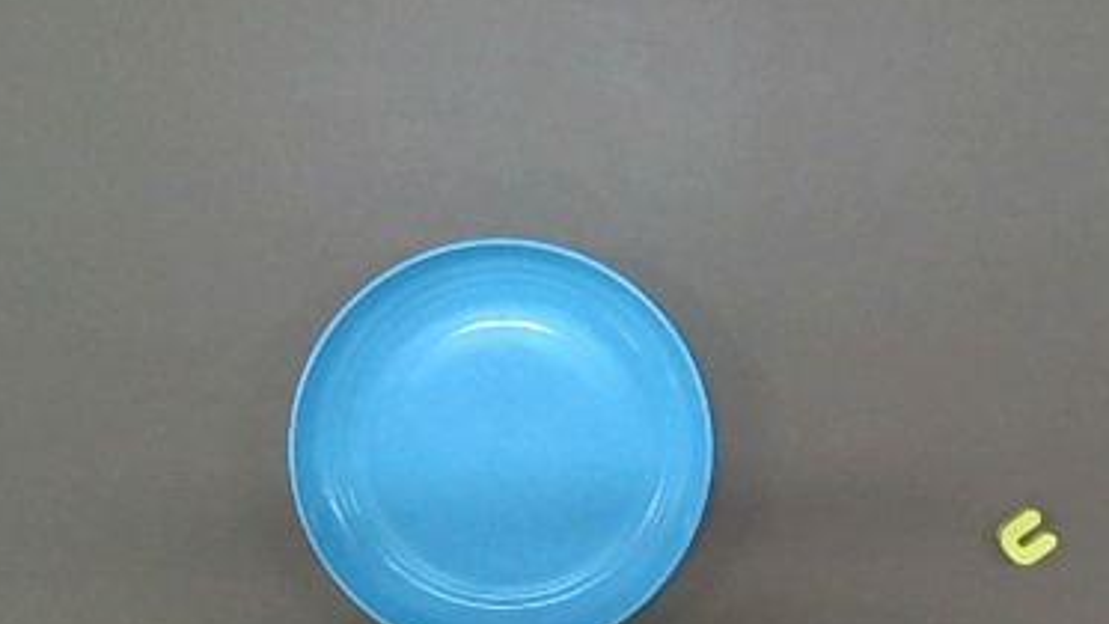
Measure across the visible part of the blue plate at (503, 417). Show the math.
Real size: about 19.6 cm
Opposite edges: (292, 450), (712, 450)
Apparent size = 712 - 292 = 420 px
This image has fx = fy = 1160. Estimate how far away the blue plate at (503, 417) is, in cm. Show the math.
Distance from the camera = focal length * real size / apparent size = 1160 * 19.6 / 420 = 54.1 cm
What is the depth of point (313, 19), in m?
0.553
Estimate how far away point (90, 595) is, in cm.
55.6
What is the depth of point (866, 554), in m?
0.567
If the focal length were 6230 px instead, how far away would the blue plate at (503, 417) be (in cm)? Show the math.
Distance from the camera = focal length * real size / apparent size = 6230 * 19.6 / 420 = 290.7 cm
